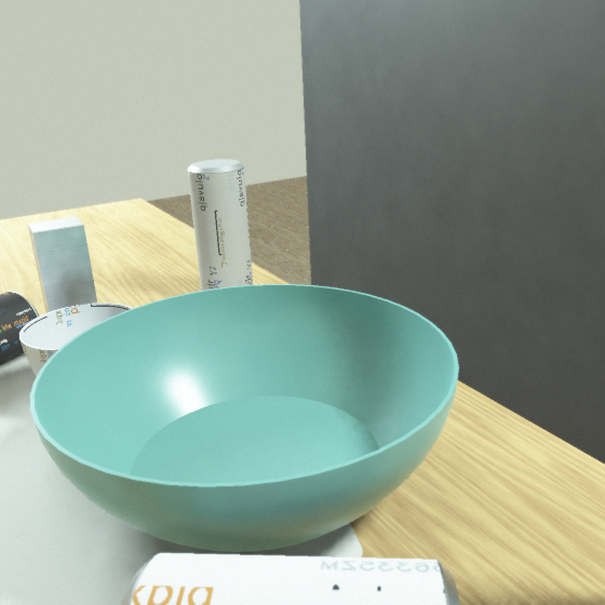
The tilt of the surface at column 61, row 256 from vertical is 0°.
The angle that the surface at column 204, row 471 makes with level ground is 0°.
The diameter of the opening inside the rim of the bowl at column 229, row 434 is 22 cm.
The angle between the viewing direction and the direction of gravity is 68°.
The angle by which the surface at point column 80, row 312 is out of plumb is 5°.
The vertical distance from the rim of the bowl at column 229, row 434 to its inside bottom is 7 cm.
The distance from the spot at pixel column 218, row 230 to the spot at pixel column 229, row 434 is 25 cm.
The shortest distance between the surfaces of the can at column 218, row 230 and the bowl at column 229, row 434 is 16 cm.
